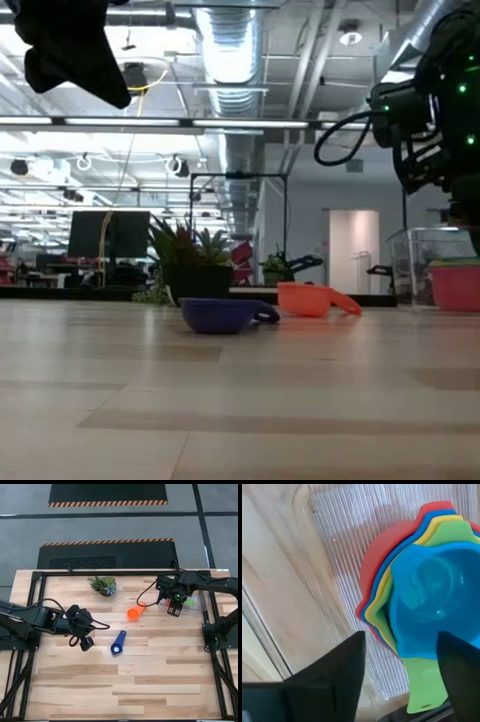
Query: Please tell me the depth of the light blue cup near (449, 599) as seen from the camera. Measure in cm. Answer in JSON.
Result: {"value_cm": 13.2}
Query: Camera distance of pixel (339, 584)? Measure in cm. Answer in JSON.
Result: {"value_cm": 17.3}
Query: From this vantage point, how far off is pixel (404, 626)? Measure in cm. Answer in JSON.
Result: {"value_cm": 12.0}
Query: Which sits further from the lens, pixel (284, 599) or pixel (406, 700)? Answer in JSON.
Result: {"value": "pixel (406, 700)"}
